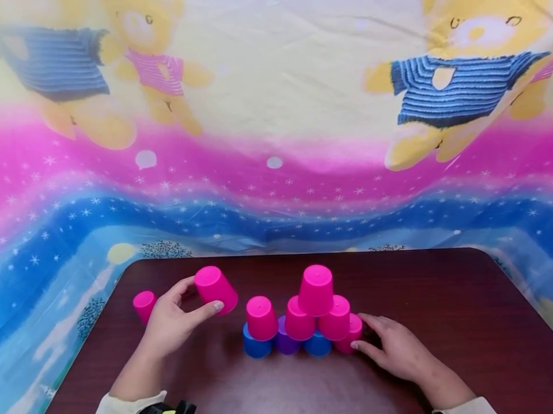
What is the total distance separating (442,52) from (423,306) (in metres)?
0.580

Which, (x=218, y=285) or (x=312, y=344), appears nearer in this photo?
(x=218, y=285)

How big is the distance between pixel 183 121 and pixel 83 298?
0.479 m

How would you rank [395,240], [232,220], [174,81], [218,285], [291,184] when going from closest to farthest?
[174,81] < [218,285] < [291,184] < [232,220] < [395,240]

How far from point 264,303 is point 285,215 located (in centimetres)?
20.7

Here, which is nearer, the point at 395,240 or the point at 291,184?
the point at 291,184

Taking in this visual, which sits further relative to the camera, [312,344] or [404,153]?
[312,344]

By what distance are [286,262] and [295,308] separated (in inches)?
13.79

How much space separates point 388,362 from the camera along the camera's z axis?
1.521ft

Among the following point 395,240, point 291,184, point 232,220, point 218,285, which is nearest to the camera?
point 218,285

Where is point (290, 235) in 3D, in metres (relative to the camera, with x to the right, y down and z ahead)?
(0.034, 0.076, 0.651)

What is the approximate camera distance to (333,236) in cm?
66.4

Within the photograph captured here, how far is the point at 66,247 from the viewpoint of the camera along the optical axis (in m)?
0.558

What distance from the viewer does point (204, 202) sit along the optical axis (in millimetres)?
619

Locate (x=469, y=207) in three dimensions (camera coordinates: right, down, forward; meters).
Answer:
(0.461, 0.001, 0.648)

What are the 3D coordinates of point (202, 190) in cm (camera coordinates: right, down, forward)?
(-16.4, -4.1, 59.5)

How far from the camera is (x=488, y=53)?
1.215ft

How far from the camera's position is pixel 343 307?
0.445m

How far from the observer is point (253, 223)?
2.030 ft

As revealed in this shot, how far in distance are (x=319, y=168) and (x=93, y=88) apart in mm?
388

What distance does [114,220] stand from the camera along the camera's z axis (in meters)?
0.653

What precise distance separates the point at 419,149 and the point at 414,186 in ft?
0.395

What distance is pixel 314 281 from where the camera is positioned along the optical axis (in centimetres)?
40.0
